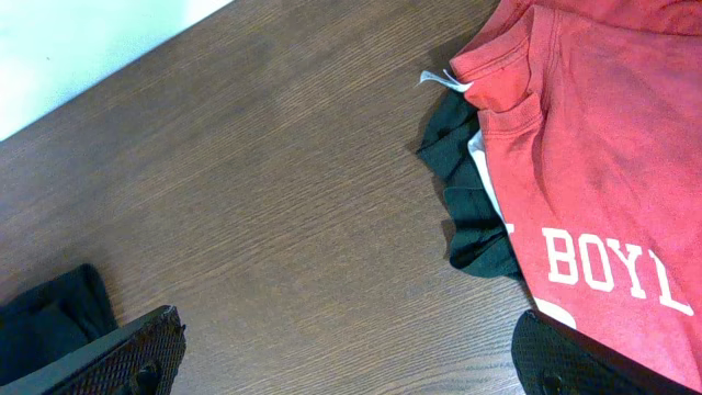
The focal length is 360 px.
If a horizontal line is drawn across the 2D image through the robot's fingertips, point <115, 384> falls below it.
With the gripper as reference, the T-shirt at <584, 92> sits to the right.
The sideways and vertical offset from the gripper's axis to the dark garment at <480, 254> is 10.6 cm right and 9.0 cm down.
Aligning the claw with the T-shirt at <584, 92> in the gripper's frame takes 17.8 cm right and 3.2 cm up.
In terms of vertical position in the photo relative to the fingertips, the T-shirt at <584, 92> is further up.
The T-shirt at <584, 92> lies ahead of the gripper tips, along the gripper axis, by 20.7 cm.
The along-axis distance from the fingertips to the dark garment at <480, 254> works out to 17.1 cm.
